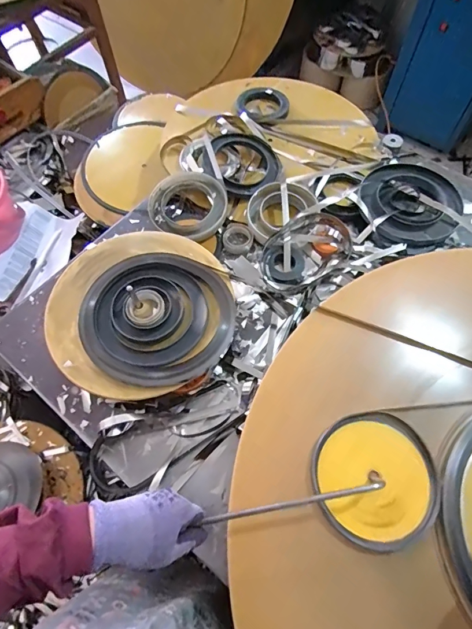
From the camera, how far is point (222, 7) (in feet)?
5.562

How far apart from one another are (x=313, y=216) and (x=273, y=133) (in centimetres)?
26.6

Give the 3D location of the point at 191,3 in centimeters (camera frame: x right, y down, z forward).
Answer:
(-19.5, -137.5, 169.9)

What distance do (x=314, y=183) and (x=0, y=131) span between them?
0.865 metres

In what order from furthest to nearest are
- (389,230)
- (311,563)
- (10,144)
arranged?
(10,144), (389,230), (311,563)

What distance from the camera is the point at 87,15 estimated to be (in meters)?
1.300

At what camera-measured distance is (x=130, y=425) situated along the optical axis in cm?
55.6

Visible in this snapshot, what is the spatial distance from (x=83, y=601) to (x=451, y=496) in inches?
19.42

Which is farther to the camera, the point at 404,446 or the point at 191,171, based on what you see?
the point at 191,171

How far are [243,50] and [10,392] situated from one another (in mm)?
1759

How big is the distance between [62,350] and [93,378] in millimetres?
70

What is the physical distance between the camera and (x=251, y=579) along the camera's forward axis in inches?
17.80

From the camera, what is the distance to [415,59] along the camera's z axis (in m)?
1.627

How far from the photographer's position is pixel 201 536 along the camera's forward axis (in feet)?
1.391

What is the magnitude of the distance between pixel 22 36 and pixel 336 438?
2427 mm

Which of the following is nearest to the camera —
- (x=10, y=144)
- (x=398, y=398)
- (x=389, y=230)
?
(x=398, y=398)

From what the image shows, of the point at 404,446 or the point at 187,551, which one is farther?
the point at 404,446

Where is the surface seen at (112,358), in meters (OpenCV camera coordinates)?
(-0.177, 0.063, 0.551)

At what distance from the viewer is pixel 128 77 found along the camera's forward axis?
1914 millimetres

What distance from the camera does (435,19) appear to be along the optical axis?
1.499m

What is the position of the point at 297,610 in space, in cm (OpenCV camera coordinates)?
(7.1, 34.1, 44.3)

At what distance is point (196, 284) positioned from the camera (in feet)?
2.010

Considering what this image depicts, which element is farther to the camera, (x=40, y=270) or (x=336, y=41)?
(x=336, y=41)
